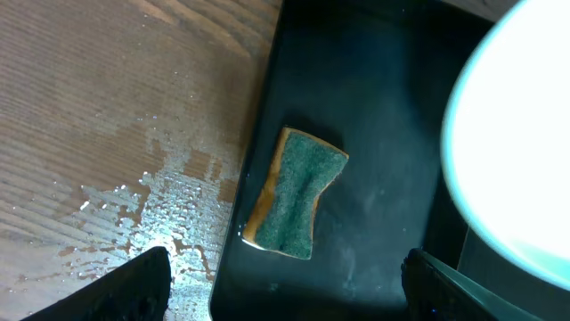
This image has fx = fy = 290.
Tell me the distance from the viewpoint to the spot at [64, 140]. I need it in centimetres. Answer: about 20.5 cm
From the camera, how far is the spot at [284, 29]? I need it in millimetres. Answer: about 230 mm
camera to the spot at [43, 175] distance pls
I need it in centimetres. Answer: about 20.4 cm
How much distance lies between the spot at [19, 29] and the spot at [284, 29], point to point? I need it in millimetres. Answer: about 184 mm
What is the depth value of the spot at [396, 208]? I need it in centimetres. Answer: about 25.9 cm
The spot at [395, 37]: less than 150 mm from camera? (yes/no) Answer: no
